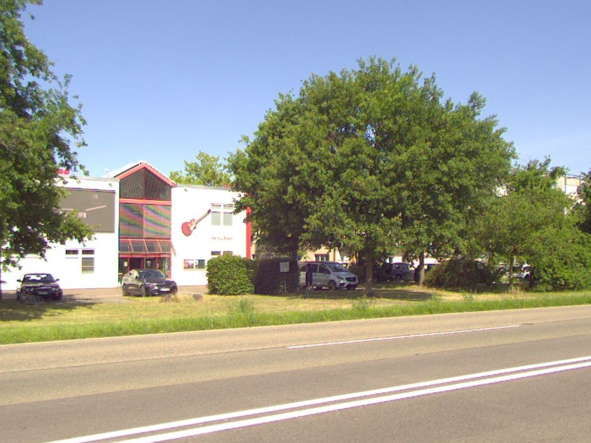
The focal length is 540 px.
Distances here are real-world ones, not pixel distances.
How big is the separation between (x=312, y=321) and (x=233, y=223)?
3198 cm

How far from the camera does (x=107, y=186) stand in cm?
3763

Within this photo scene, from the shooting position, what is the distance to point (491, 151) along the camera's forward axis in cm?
2277

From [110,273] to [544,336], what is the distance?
108 ft

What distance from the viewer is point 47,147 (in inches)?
631

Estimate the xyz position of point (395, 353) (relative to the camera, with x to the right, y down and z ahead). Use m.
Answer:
(1.44, 1.85, 7.88)

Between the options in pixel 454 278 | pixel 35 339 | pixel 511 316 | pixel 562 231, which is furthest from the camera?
pixel 454 278

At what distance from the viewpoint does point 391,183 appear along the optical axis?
21939mm

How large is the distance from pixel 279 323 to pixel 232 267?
53.7ft

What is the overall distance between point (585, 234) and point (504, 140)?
18.7 meters

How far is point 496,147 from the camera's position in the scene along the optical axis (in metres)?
26.3

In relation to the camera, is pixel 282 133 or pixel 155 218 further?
pixel 155 218

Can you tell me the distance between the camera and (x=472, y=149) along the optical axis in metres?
23.5

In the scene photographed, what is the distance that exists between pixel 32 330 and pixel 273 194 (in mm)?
16696

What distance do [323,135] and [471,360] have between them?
19012mm

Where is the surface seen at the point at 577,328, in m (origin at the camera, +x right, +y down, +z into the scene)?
(5.50, 2.03, 10.90)

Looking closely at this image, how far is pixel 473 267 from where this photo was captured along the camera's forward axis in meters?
35.8

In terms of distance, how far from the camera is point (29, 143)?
14.9 metres

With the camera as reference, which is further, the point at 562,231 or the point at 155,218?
the point at 155,218

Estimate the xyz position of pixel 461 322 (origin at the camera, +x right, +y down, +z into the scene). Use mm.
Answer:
(3568, 2118, 11869)

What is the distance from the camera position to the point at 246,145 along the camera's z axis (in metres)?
31.6

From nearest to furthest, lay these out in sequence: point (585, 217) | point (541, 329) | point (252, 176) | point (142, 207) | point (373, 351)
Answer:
1. point (373, 351)
2. point (541, 329)
3. point (252, 176)
4. point (142, 207)
5. point (585, 217)

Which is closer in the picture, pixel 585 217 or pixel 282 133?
pixel 282 133
